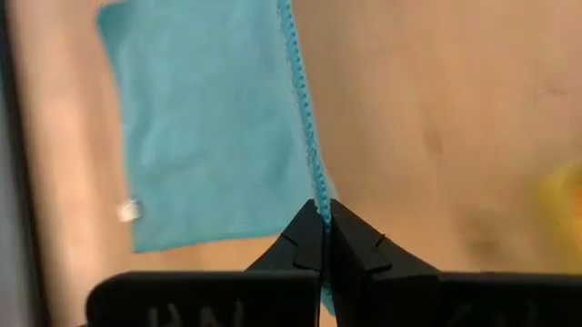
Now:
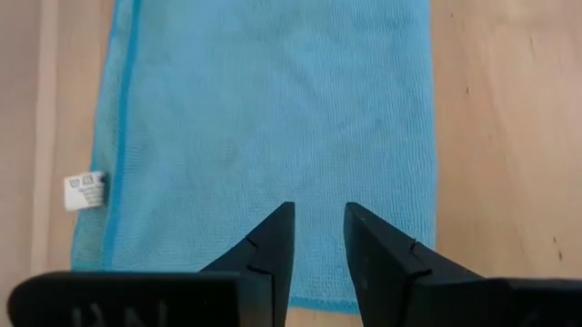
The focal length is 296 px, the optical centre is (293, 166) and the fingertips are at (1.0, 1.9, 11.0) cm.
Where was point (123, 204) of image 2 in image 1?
[151, 214]
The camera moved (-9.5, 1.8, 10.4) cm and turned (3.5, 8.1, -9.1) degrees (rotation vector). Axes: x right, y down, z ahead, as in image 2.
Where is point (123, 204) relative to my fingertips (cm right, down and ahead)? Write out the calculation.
Same point in image 1: (151, 214)
Lens distortion: small
Corrected for the turn = (151, 214) rotated by (-3.5, -8.1, 9.1) degrees = (86, 209)
Shift in x = 86 - 123 = -37 px
Pixels from centre = 86 - 293 = -207 px
Depth = (focal length · move right - pixels from centre · move ahead) / shift = (296 · (-9.5) - (-207) · 10.4) / (-37) = (-2812 - (-2152.8)) / (-37) = -659.2 / (-37) = 17.8 cm
Right of the camera ≈ -10.4 cm
Down from the camera ≈ 2.3 cm
Offset = (right, down, depth) - fingertips = (-10.4, 2.3, 17.8) - (1.0, 1.9, 11.0) = (-11.4, 0.4, 6.8) cm
Would closing now pinch that exact spot? no
